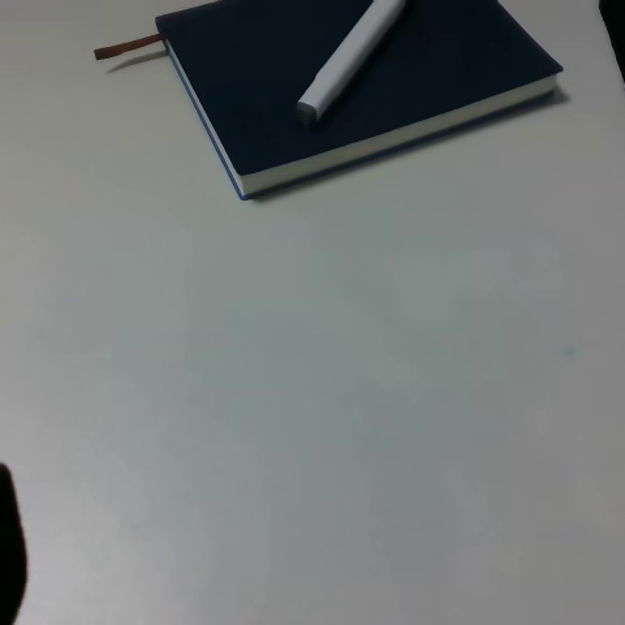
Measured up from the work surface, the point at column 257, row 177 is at 1.6 cm.
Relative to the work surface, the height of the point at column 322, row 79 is 3.0 cm.
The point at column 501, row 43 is 1.6 cm above the work surface.
